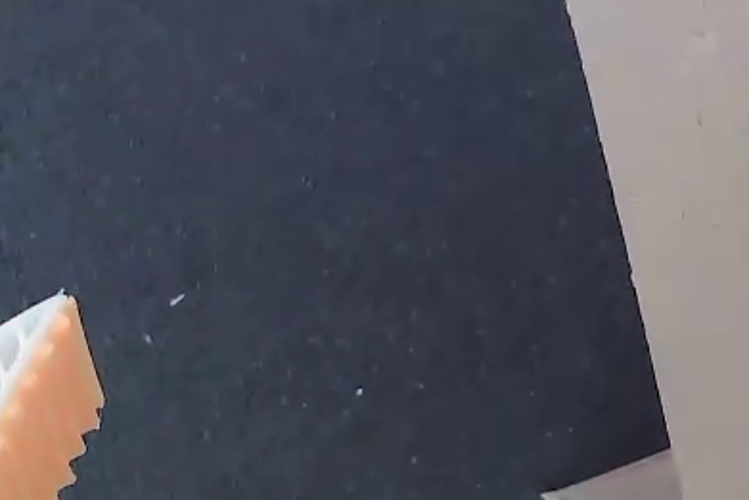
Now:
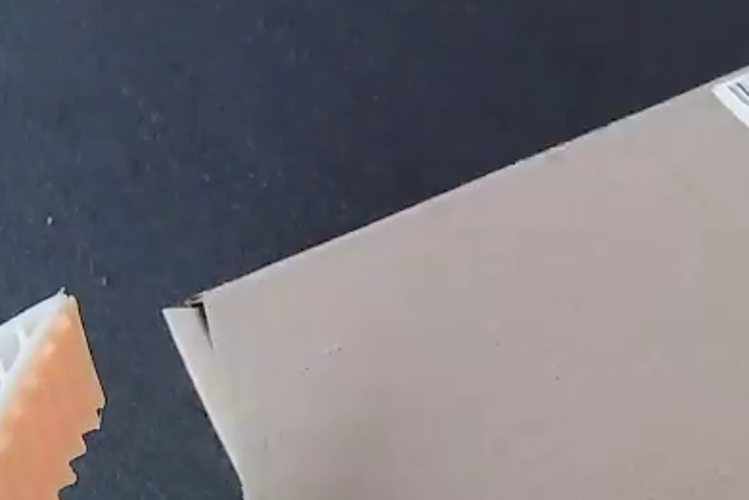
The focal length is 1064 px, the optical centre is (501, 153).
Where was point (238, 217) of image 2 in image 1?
[551, 407]
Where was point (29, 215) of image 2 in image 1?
[329, 380]
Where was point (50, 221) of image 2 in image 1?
[353, 389]
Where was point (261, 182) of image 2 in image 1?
[575, 377]
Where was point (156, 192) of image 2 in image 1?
[471, 375]
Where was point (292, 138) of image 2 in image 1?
[607, 339]
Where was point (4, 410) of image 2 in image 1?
on the gripper
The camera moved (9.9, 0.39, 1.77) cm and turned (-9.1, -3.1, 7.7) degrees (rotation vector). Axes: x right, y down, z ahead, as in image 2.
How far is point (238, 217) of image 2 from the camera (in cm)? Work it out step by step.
Same point in image 1: (551, 407)
Lens distortion: too large to triangulate
Depth by eye ≈ 25.8 cm
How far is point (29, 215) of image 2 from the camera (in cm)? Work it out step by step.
Same point in image 1: (329, 380)
Lens distortion: too large to triangulate
Depth by eye ≈ 25.1 cm
